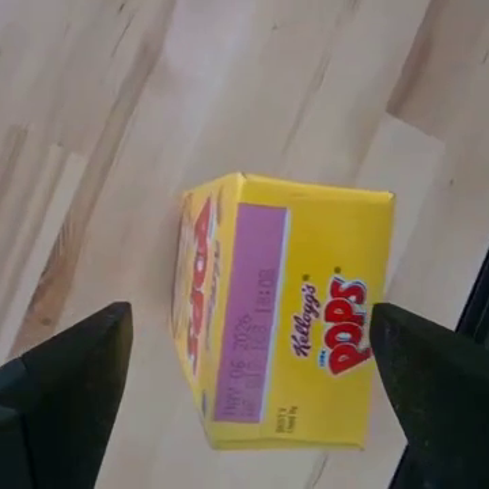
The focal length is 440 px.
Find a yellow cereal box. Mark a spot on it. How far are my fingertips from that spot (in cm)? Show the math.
Where the fingertips would meet: at (258, 325), depth ≈ 11.0 cm
Yellow cereal box: at (285, 239), depth ≈ 10.2 cm
Ahead = object depth - fingertip depth = 10.2 - 11.0 = -0.8 cm
Right of the fingertips ≈ 0.6 cm
Down from the fingertips ≈ -2.1 cm
Distance = √(ahead² + right² + down²) = √((-0.8)² + 0.6² + (-2.1)²) = 2.3 cm
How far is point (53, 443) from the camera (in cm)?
6.6
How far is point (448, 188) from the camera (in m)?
0.250
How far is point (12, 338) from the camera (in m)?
0.216
